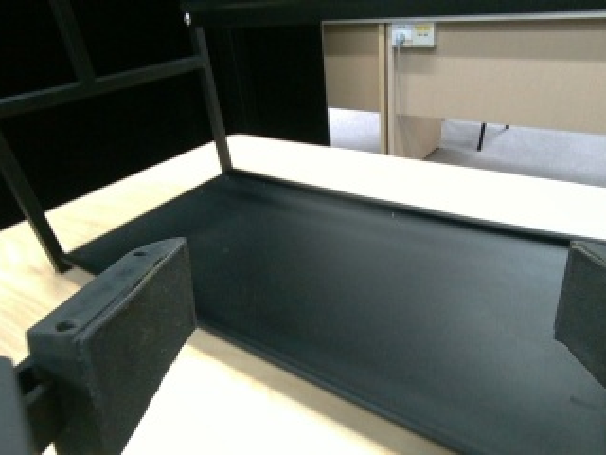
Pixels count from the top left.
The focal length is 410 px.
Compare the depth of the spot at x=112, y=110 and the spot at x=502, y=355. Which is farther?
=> spot at x=112, y=110
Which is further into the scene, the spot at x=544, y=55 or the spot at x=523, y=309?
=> spot at x=544, y=55
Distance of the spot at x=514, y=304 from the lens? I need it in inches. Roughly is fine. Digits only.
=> 10
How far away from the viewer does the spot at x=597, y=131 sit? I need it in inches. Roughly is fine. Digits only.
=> 45
